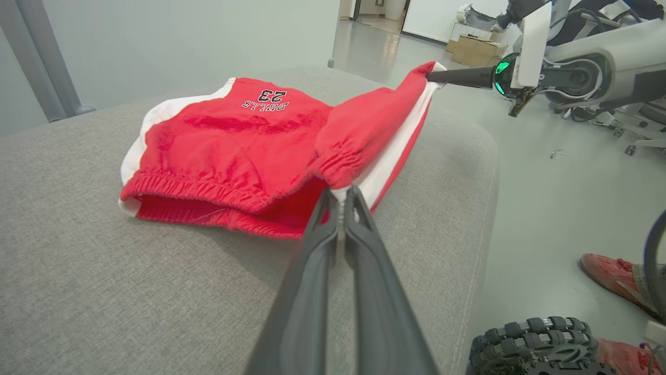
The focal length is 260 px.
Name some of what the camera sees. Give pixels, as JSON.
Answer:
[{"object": "garment", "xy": [234, 141]}]

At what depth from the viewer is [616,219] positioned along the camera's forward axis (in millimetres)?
1254

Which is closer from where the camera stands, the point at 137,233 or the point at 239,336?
the point at 239,336

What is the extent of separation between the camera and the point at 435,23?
358.9cm

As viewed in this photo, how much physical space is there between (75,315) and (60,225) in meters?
0.077

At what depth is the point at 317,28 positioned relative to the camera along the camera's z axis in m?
1.050

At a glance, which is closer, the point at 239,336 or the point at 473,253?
the point at 239,336

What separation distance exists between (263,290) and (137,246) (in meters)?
0.092

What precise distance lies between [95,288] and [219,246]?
0.241 ft

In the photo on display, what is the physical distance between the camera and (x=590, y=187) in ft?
4.454

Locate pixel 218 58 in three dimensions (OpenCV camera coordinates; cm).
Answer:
(-34.4, -36.0, 75.2)

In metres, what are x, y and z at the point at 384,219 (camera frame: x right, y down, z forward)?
(0.049, 0.039, 0.242)

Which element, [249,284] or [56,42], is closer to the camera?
[249,284]

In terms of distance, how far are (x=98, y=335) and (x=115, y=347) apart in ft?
0.042

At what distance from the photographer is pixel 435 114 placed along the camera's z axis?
484mm

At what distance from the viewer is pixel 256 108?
1.081 feet

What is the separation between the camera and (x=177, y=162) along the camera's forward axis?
20.7cm

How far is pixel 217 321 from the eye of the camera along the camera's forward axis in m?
0.149
